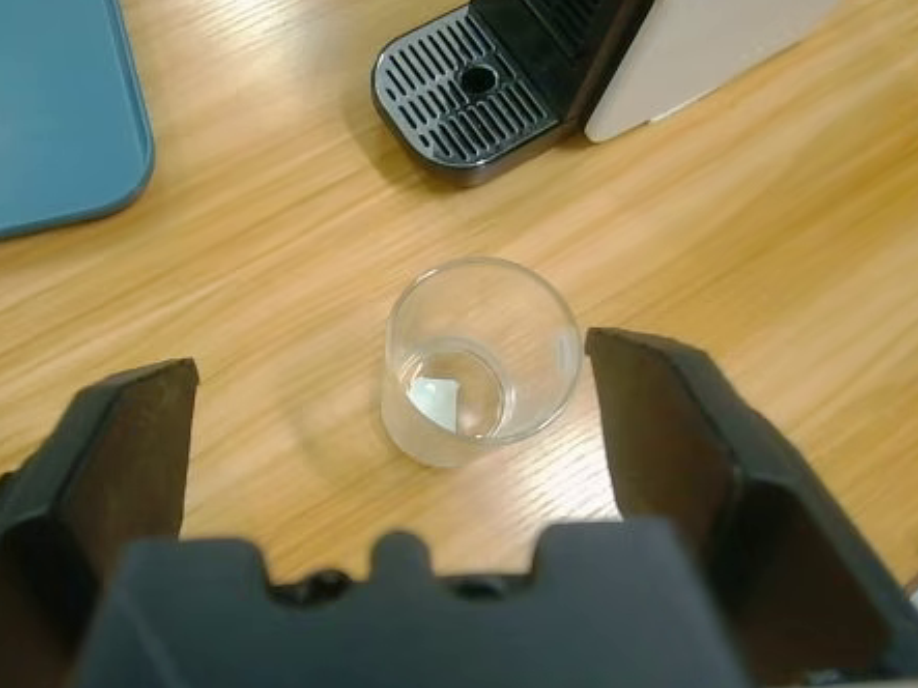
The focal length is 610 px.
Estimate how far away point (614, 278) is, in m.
0.320
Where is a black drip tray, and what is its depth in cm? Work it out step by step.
Position in the image: (454, 98)
Endpoints: (407, 33), (502, 159)
Span in pixels = √((502 - 407)² + (159 - 33)²) = 158 px
Real span ≈ 8.4 cm
Distance from the camera = focal length · real span / span in pixels = 610 · 8.4 / 158 = 32.4 cm
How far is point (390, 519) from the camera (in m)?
0.284
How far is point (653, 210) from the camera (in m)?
0.331
